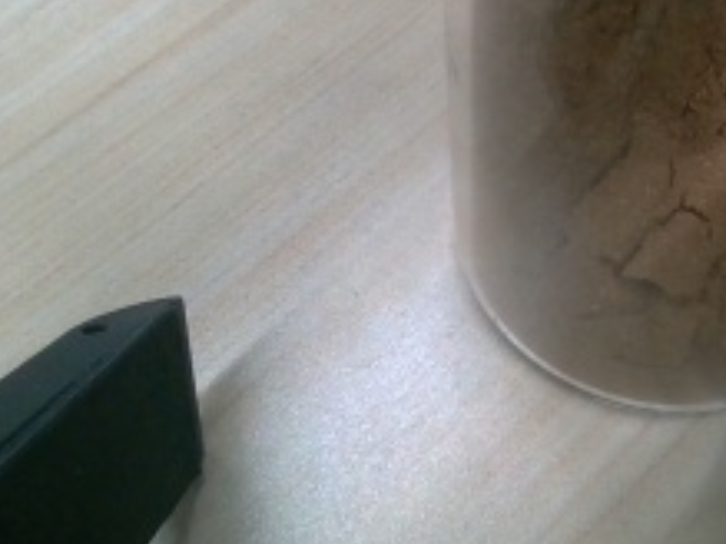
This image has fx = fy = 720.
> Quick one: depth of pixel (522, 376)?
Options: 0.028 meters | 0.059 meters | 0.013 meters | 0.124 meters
0.124 meters
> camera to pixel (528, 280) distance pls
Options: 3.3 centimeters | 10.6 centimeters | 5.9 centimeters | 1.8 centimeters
10.6 centimeters
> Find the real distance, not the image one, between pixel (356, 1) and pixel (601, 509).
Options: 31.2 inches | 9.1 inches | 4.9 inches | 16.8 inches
4.9 inches
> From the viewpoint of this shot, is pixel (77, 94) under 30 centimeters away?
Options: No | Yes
Yes
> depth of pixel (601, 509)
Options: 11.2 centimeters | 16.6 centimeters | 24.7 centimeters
11.2 centimeters
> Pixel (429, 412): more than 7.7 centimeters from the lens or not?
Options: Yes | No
Yes
